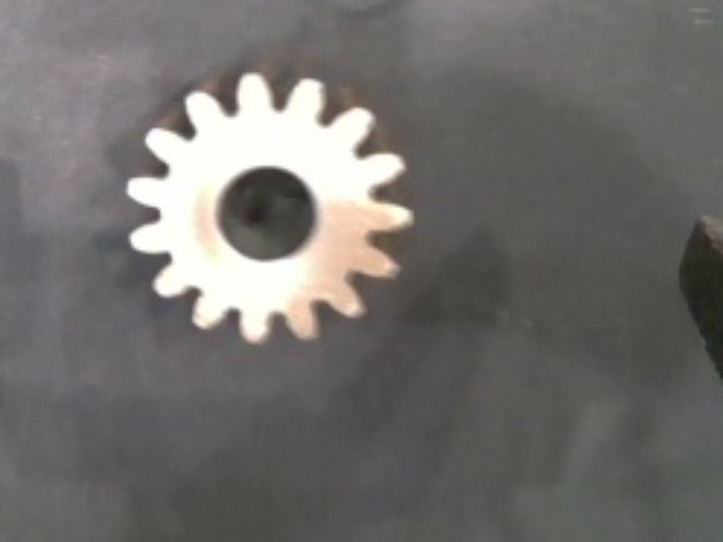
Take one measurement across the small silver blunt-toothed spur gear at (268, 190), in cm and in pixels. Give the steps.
Physical span ≈ 3.5 cm
Opposite edges: (262, 79), (276, 315)
Span in pixels = √((276 - 262)² + (315 - 79)²) = 236 px
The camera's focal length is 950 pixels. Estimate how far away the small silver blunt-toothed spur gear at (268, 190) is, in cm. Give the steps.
Distance from the camera = focal length · physical span / span in pixels = 950 · 3.5 / 236 = 14.1 cm
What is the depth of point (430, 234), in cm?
16.3
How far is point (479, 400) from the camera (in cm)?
17.5
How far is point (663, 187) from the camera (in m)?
0.158
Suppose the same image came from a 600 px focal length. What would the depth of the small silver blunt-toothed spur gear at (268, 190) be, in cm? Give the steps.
Distance from the camera = focal length · physical span / span in pixels = 600 · 3.5 / 236 = 8.9 cm
